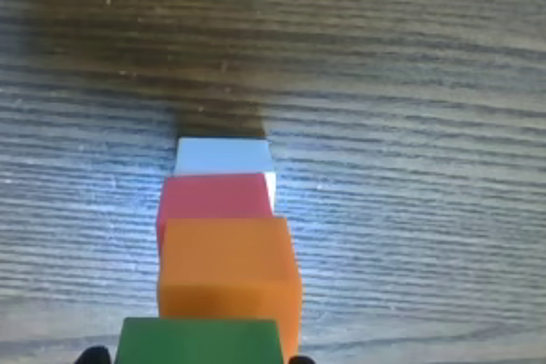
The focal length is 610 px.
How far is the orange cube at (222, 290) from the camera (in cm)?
10.8
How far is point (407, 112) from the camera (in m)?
0.173
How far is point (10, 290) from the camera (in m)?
0.199
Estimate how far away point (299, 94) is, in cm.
17.2
